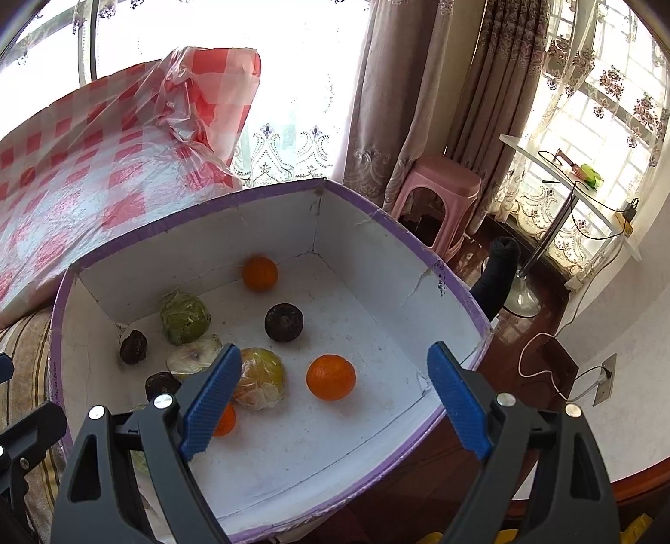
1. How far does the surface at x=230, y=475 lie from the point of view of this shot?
The depth is 16.8 centimetres.
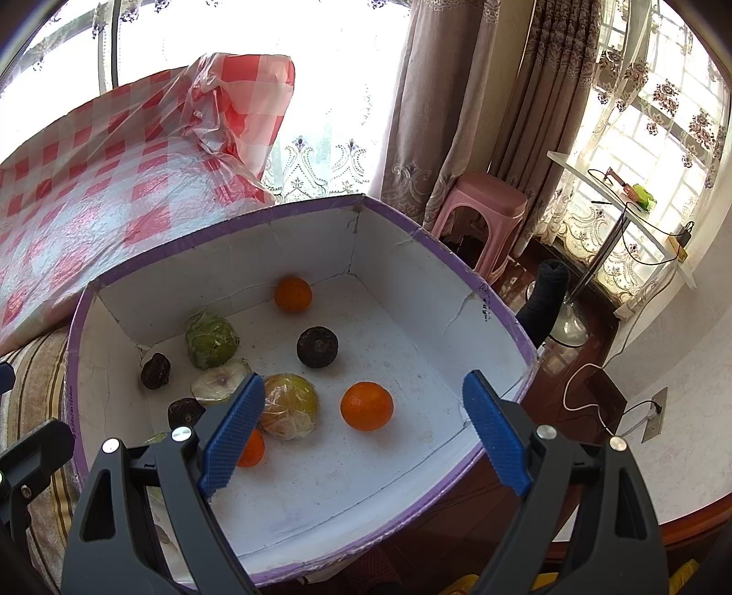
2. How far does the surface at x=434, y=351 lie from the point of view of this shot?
The depth is 28.2 centimetres.
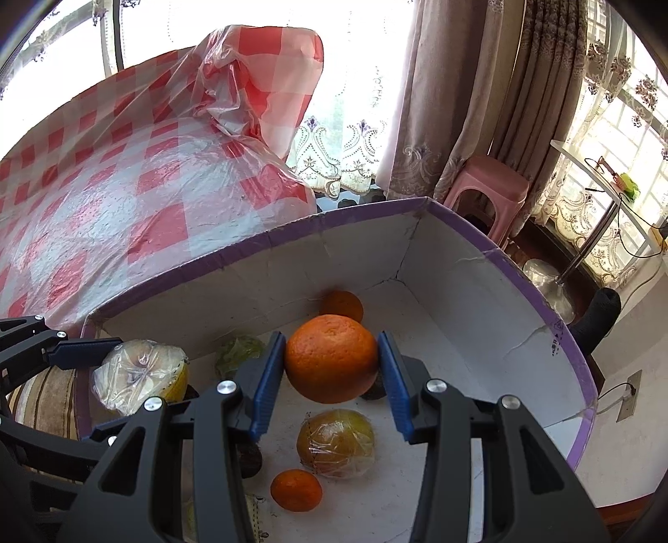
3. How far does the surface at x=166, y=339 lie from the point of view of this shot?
The depth is 17.9 centimetres.
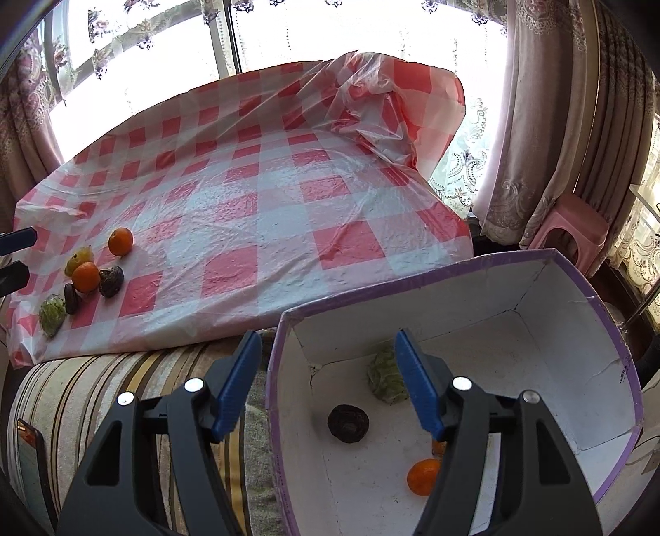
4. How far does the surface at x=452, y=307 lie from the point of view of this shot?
The depth is 24.0 centimetres.
